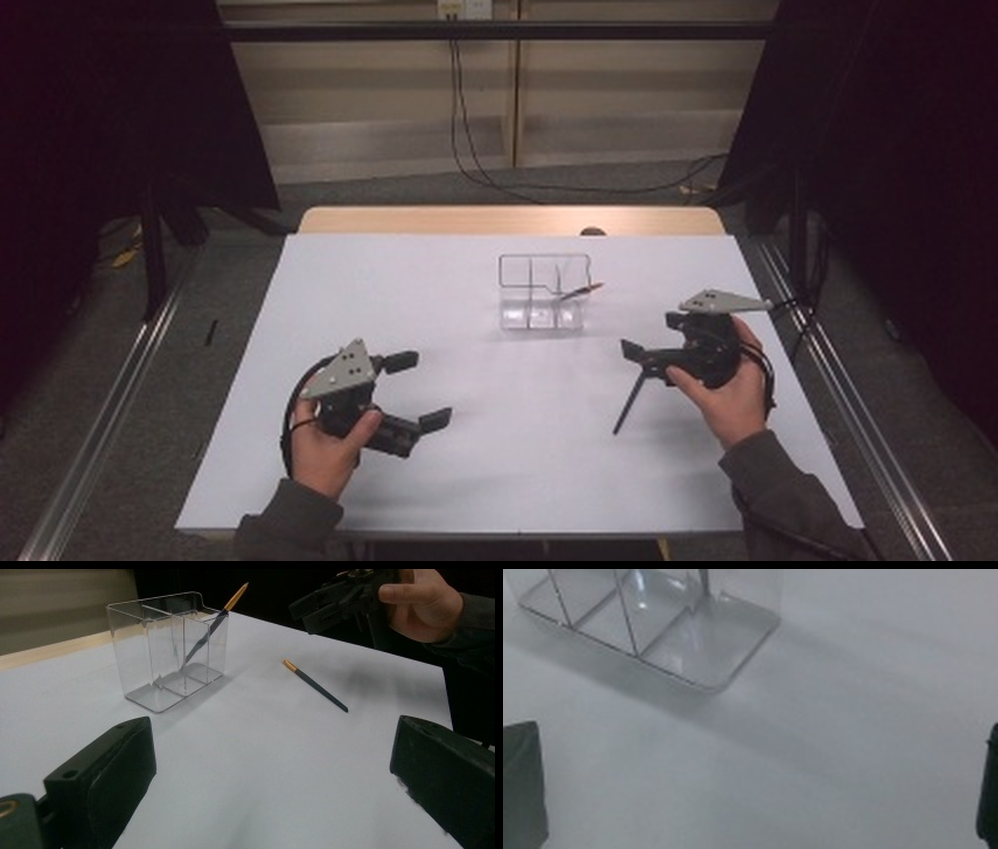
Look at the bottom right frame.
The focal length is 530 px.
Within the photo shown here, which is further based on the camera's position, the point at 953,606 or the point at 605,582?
the point at 953,606

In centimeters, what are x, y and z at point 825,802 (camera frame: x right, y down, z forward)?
(2.6, 3.3, 18.7)

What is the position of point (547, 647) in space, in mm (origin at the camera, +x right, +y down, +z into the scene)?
(-96, -29, 242)

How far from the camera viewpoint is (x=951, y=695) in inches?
8.51

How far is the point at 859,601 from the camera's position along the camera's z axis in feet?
0.83

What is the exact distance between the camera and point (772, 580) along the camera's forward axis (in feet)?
0.72

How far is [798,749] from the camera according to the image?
202 millimetres

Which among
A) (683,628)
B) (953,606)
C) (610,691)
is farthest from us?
(953,606)

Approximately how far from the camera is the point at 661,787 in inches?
7.55

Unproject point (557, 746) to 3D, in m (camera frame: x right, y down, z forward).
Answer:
(-0.077, 0.015, 0.205)

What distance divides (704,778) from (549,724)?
71mm

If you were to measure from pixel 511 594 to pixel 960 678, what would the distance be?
22.2 centimetres

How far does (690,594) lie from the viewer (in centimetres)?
18.2

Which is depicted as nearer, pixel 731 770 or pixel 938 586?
pixel 731 770

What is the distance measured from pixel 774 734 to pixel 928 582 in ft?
0.39

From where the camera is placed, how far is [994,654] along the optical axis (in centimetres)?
22.9

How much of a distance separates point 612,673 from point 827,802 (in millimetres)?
109

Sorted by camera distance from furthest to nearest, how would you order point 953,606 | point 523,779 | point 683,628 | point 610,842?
point 953,606, point 683,628, point 610,842, point 523,779

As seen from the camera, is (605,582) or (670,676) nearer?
(605,582)

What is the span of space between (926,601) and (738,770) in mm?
127

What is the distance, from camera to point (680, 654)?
0.695ft

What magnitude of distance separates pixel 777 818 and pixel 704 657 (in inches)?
2.70

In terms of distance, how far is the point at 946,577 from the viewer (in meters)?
0.26
